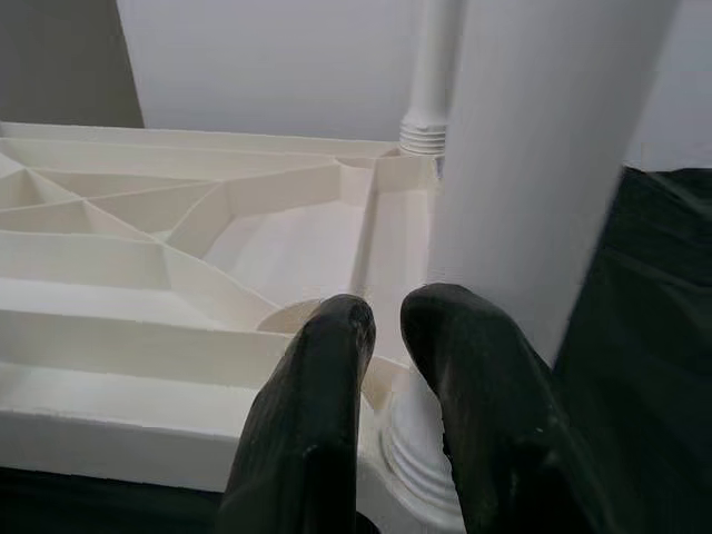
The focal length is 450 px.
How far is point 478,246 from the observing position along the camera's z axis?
0.289 feet

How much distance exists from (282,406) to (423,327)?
33 millimetres

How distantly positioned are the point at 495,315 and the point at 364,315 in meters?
0.024

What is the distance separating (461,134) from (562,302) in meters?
0.041

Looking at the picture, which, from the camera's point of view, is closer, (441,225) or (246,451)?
(246,451)

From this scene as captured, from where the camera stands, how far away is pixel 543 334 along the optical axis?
0.310 feet

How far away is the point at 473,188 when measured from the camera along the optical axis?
0.084 meters

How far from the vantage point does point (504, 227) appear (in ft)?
0.275

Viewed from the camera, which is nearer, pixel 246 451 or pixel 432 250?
pixel 246 451

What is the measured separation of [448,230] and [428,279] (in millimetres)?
13

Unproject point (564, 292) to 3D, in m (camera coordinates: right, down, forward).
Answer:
(0.043, 0.006, 0.093)

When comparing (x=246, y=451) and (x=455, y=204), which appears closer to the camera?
(x=246, y=451)

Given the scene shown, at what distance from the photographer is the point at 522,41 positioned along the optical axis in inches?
2.75

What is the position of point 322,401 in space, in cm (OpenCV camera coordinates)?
(-0.5, 1.9, 6.3)

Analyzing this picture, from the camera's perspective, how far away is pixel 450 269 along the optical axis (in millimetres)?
94

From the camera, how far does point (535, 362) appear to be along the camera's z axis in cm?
6.6

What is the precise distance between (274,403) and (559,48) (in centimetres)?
6.8

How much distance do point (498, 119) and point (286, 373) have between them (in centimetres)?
5.4

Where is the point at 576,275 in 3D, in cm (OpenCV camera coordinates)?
(4.6, 0.3, 9.3)

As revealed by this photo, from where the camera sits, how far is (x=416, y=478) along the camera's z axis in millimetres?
98

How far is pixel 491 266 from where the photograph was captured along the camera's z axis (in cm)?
8.8
